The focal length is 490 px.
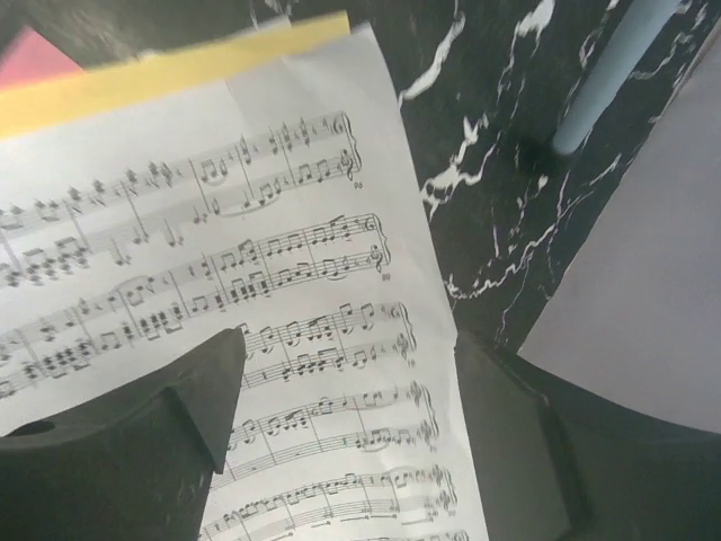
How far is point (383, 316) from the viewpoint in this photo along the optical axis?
0.824ft

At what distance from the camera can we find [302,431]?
24.8 centimetres

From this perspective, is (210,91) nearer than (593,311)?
Yes

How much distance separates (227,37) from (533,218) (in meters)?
0.184

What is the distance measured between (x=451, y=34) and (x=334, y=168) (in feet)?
0.278

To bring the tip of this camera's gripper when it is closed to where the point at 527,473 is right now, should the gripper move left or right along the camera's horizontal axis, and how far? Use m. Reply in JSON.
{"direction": "right", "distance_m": 0.034}

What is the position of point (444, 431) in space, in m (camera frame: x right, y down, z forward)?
(0.049, 0.094, 0.285)

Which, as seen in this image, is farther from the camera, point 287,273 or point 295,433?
point 295,433

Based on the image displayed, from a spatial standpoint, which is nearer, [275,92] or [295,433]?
[275,92]

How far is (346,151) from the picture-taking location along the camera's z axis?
8.71 inches

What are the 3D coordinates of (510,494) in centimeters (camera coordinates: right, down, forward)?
(3.1, 4.6, 10.0)

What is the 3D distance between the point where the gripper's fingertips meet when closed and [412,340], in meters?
0.119

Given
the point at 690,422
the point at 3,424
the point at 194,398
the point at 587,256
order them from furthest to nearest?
the point at 587,256, the point at 690,422, the point at 3,424, the point at 194,398

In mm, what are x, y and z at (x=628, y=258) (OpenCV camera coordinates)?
(166, -7, 304)

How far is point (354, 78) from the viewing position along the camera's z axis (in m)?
0.215

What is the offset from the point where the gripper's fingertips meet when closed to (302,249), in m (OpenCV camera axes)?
(-0.023, -0.030, 0.075)

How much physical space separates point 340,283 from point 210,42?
0.117m

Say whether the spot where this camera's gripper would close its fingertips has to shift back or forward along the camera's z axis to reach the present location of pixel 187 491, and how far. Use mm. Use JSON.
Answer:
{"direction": "back", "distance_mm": 50}

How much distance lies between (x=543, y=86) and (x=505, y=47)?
0.032 m

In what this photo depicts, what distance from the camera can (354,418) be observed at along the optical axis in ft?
0.848

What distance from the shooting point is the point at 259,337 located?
0.742ft

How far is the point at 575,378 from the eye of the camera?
0.972 ft

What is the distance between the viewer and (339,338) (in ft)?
0.799

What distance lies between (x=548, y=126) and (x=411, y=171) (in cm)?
8.6

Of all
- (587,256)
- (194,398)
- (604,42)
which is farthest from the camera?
(587,256)

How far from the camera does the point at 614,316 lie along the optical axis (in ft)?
0.966

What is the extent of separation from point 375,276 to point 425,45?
0.362 ft
